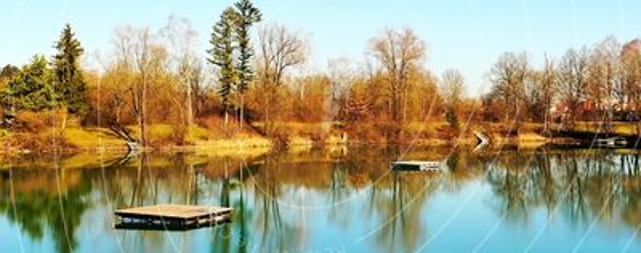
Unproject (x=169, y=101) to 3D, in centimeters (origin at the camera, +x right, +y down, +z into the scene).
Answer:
(-785, -129, 5399)

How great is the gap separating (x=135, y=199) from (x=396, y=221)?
304 inches

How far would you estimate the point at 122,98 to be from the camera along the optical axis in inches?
2095

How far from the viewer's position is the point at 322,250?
64.4 feet

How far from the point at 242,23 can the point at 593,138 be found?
69.7 feet

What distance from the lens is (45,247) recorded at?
20.1 m

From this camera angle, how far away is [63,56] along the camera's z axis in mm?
51492

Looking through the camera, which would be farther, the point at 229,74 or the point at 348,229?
the point at 229,74

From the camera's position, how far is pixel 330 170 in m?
38.4

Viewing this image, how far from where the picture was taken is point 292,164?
137 feet

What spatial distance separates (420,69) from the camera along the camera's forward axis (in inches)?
2077

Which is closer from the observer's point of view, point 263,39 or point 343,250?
point 343,250

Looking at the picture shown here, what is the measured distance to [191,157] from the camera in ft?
150

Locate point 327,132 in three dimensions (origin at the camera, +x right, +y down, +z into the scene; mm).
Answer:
(390, 303, 56001)

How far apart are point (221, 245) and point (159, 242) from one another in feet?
4.15

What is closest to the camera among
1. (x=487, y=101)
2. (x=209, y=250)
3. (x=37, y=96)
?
(x=209, y=250)

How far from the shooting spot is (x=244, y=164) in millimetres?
42007

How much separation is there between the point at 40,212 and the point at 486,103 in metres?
41.4

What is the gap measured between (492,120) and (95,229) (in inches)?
1668

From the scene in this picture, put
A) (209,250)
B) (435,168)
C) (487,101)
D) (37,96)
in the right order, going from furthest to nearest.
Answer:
(487,101), (37,96), (435,168), (209,250)

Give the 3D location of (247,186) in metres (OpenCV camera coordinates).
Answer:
(-2.26, 1.86, 32.18)

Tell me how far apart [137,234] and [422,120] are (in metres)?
37.1

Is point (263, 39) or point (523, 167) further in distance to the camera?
point (263, 39)
